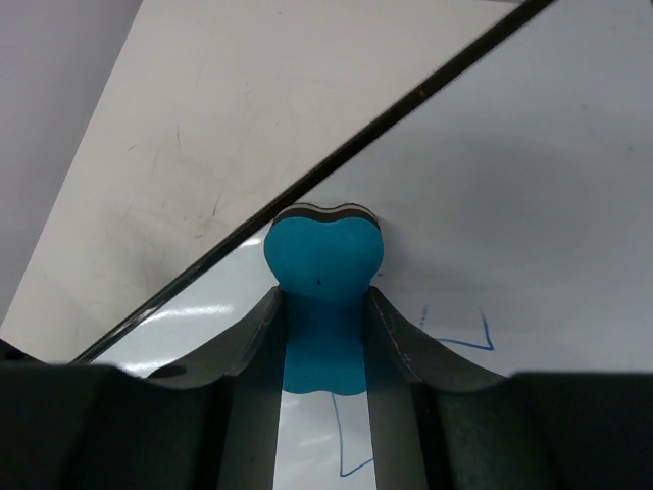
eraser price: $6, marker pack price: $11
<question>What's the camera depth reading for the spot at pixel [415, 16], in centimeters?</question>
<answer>31.0</answer>
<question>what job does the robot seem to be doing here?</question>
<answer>wiping marks off a whiteboard</answer>
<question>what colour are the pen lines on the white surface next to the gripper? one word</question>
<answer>blue</answer>
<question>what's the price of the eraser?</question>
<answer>$6</answer>
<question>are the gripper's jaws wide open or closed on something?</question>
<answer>they're closed on something.</answer>
